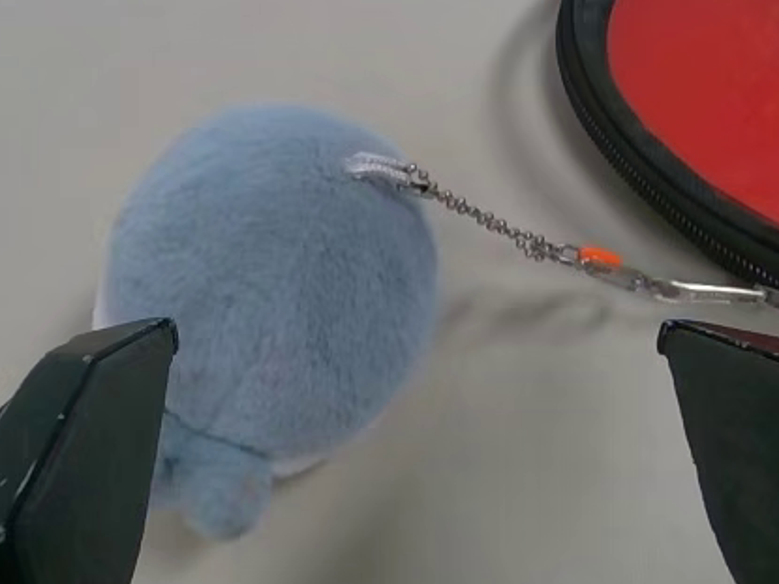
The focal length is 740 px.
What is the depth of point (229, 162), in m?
0.134
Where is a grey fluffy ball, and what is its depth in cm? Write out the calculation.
Pixel: (271, 278)
Edges: (142, 181), (362, 428)
Span in pixels = √((362 - 142)² + (428 - 181)²) = 331 px
Actual span ≈ 6.1 cm
Depth = focal length × actual span / span in pixels = 740 × 6.1 / 331 = 13.6 cm
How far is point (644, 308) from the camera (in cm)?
16.7
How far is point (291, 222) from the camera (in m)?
0.130
